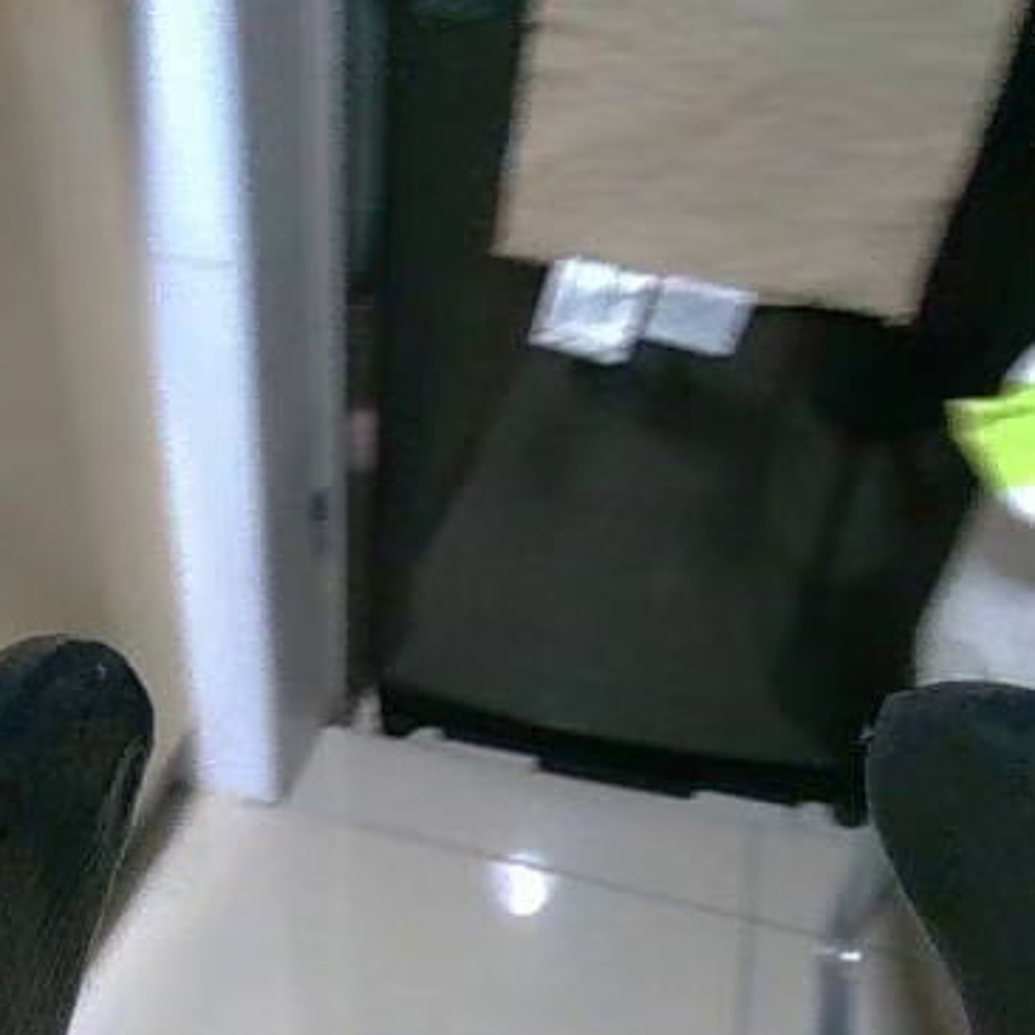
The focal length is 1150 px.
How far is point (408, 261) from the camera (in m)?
0.916
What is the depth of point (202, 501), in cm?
93.1
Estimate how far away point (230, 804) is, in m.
1.120
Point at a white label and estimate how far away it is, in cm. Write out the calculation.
Position in the image: (697, 318)
Edge pixels: (653, 304), (741, 327)
Size in the image = sqrt((741 - 653)**2 + (327 - 304)**2) = 91 px
Real size ~ 6.6 cm
Distance from the camera = focal length * real size / size in the image = 1150 * 6.6 / 91 = 83.4 cm
